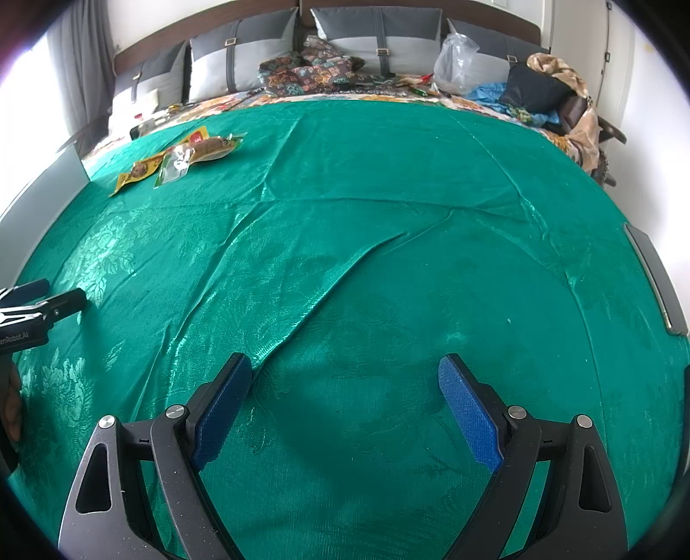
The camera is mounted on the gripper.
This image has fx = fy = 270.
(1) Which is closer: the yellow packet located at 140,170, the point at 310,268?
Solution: point at 310,268
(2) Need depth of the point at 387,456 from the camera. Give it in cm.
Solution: 9.4
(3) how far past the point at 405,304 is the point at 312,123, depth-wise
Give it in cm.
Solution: 18.2
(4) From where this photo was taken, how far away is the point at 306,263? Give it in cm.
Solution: 15.9
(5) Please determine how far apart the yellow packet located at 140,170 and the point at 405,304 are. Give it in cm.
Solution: 37.7
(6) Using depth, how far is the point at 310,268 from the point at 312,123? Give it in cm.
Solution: 27.3
